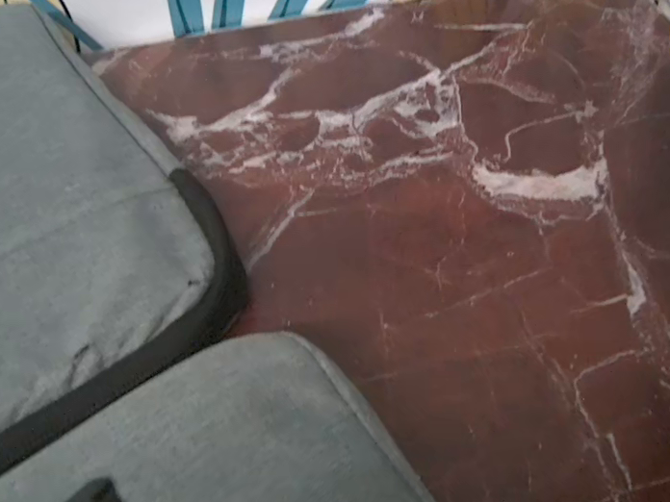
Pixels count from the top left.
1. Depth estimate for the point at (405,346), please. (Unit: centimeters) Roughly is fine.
26 centimeters.
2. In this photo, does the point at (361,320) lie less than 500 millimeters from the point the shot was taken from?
Yes.
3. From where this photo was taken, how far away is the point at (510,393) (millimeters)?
237 millimeters.
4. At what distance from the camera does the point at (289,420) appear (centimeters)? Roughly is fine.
21 centimeters.
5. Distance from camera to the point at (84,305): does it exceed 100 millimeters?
Yes.
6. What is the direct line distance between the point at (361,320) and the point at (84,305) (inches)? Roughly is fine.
4 inches.
